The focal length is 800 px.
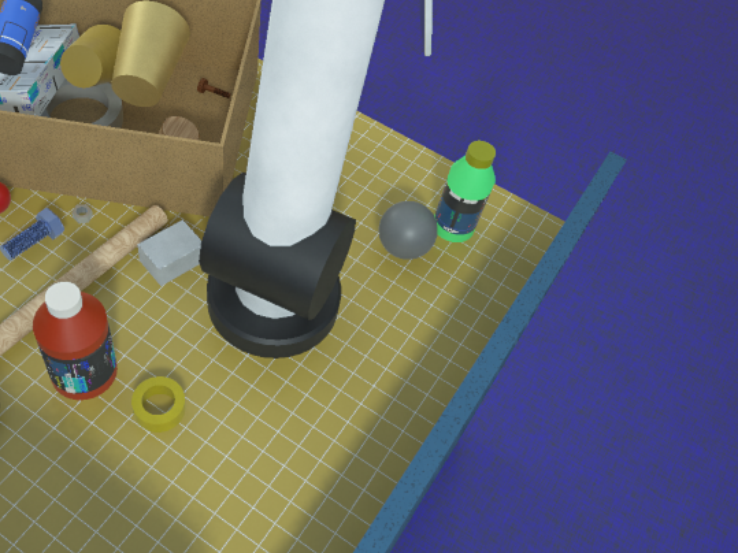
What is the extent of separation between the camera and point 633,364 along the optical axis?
164.3 centimetres

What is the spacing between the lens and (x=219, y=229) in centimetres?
74.0

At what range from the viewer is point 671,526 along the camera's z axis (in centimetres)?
145.7

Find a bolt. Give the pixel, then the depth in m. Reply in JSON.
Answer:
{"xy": [33, 234], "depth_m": 0.849}

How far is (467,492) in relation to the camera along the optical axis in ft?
4.698

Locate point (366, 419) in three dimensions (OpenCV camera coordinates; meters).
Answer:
(-0.003, 0.144, 0.809)

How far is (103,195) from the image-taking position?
908 mm

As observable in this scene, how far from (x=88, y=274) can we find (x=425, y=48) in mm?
467

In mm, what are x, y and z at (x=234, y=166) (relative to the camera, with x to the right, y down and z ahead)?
(-165, -135, 972)

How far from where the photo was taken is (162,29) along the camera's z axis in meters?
0.917

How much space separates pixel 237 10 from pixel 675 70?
5.196 feet

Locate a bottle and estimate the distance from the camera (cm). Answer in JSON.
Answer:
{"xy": [15, 23], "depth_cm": 87.8}

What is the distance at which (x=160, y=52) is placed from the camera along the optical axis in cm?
91.2

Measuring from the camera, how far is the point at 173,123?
938 millimetres
